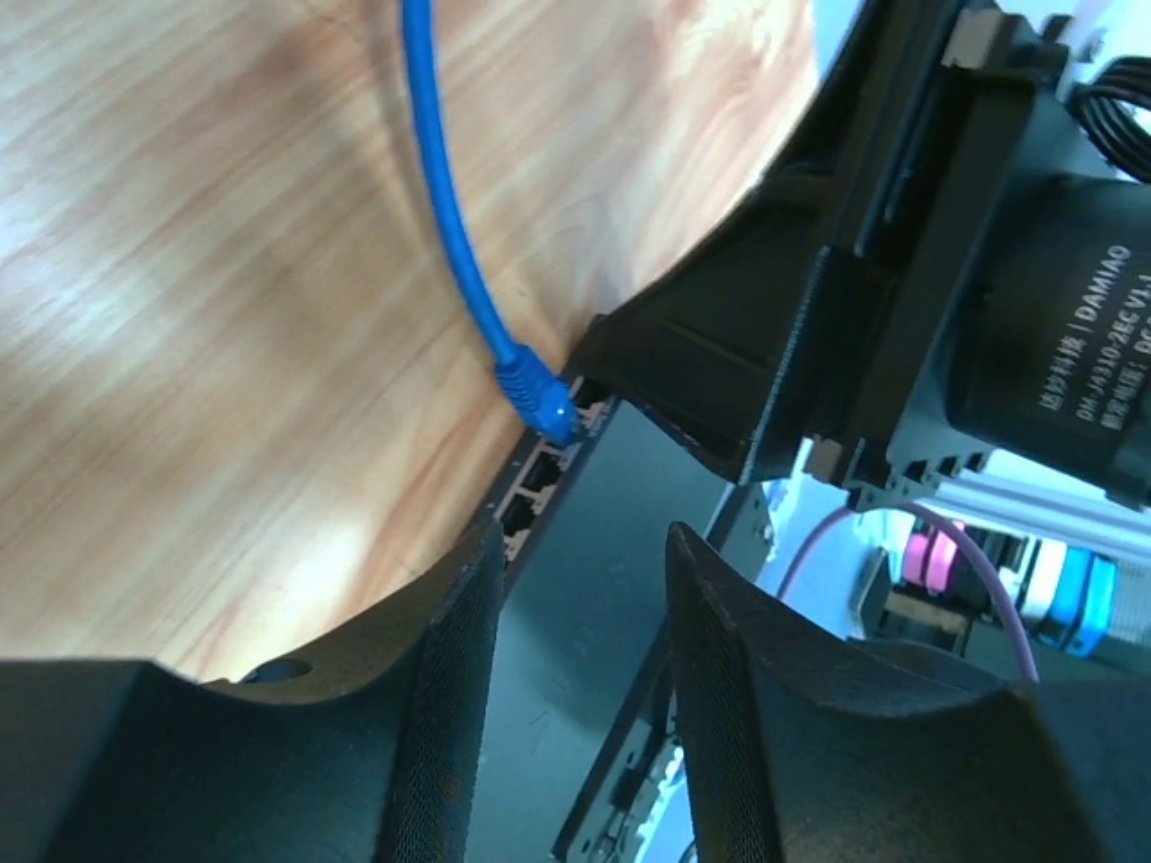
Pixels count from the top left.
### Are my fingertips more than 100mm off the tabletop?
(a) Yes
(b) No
(b) No

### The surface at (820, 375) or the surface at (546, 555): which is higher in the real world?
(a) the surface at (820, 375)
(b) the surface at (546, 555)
(a) the surface at (820, 375)

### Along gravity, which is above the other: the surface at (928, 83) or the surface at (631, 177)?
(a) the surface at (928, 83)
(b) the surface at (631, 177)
(a) the surface at (928, 83)

